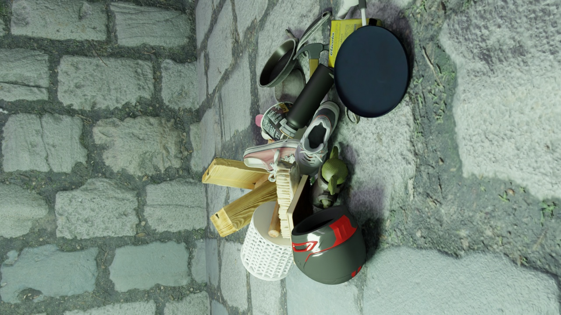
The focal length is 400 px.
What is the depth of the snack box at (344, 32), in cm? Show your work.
Opposite edges: (328, 65), (380, 20)
Actual size across the view ≈ 16.9 cm
Apparent size = √((380 − 328)² + (65 − 20)²) = 69 px
Distance = focal length × actual size ÷ apparent size = 400 × 16.9 ÷ 69 = 98.0 cm
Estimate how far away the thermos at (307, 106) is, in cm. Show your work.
Opposite edges: (329, 67), (282, 139)
Actual size across the view ≈ 23.3 cm
Apparent size = √((329 − 282)² + (139 − 67)²) = 86 px
Distance = focal length × actual size ÷ apparent size = 400 × 23.3 ÷ 86 = 108.4 cm
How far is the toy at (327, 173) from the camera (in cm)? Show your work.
Opposite edges: (338, 151), (312, 204)
Actual size across the view ≈ 15.7 cm
Apparent size = √((338 − 312)² + (204 − 151)²) = 59 px
Distance = focal length × actual size ÷ apparent size = 400 × 15.7 ÷ 59 = 106.4 cm
